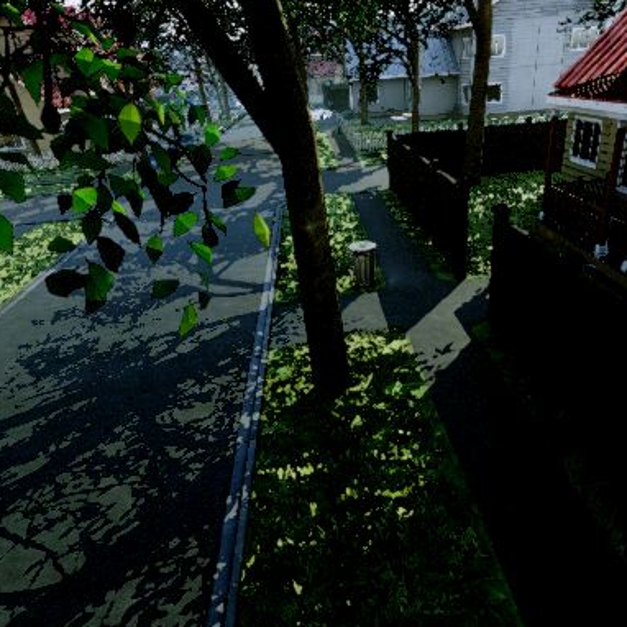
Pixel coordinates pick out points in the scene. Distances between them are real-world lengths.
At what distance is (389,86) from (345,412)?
168 feet

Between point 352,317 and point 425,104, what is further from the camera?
point 425,104

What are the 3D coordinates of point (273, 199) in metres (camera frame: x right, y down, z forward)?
(-1.61, -4.73, 24.02)

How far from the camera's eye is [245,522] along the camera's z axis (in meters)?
6.21

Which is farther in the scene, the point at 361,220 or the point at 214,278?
the point at 361,220

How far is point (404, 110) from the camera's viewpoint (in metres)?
54.2

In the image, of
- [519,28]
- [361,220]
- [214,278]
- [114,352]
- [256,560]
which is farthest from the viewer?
[519,28]

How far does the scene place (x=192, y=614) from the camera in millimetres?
5147

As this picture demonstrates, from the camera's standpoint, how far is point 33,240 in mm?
20938

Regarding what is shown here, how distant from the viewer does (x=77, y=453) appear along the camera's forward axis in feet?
26.4

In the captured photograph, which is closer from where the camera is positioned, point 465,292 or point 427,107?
point 465,292

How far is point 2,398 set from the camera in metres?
9.98

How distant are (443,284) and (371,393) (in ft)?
16.1

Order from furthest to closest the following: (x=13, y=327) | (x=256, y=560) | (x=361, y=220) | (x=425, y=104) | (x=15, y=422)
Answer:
(x=425, y=104), (x=361, y=220), (x=13, y=327), (x=15, y=422), (x=256, y=560)

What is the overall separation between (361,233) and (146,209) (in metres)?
11.5

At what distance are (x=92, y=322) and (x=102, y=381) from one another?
10.6 feet

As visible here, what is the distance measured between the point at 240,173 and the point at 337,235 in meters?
15.8

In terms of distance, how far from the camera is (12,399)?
9.88m

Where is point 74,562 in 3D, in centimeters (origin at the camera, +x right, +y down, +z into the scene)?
(-277, 292, 602)

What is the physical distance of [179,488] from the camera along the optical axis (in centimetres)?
702

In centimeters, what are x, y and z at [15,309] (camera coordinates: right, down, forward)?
(-756, 3, 1440)

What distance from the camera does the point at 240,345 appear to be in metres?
11.0

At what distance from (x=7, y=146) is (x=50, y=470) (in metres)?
40.5
